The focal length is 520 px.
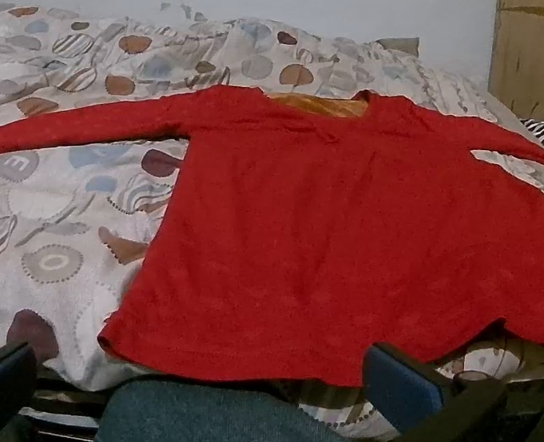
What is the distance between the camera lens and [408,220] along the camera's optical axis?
413 mm

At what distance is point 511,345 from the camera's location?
320 mm

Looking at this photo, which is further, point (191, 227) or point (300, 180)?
point (300, 180)

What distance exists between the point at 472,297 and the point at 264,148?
1.011ft

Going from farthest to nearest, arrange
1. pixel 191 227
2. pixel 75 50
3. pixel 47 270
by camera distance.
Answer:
1. pixel 75 50
2. pixel 191 227
3. pixel 47 270

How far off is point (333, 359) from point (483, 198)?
0.23 metres

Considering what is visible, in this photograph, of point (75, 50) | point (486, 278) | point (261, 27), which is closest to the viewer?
point (486, 278)

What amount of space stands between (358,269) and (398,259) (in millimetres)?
33

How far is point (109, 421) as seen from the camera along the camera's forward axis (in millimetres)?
276

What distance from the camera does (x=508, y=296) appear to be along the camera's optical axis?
303mm

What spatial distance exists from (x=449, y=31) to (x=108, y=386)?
1.77 meters

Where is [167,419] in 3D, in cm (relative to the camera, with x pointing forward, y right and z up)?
(26.0, -5.5, -10.9)

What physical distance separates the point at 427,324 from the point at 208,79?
63.1cm

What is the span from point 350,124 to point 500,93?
4.110ft

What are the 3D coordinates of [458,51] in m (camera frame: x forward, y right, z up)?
(1.721, 0.698, 0.611)

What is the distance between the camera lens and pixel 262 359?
288mm

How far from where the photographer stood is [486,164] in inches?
21.54

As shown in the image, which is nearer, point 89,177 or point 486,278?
point 486,278

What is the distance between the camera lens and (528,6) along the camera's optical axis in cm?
140.9

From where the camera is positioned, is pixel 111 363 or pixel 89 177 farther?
pixel 89 177

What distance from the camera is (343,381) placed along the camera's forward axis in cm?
28.6

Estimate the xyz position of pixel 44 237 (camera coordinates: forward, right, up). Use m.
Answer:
(0.381, -0.182, -0.014)

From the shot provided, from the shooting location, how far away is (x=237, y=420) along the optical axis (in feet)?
0.85
